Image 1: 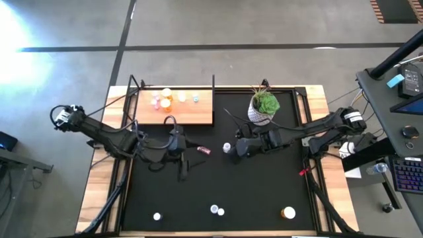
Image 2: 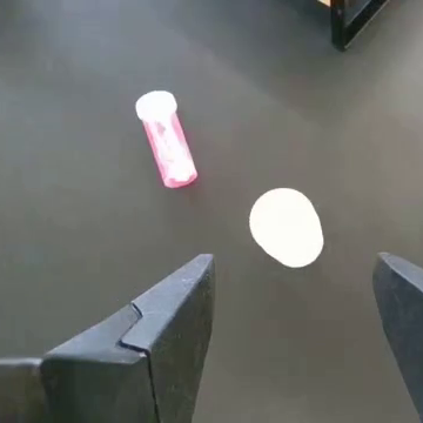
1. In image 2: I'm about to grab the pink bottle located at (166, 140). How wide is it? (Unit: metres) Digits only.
0.024
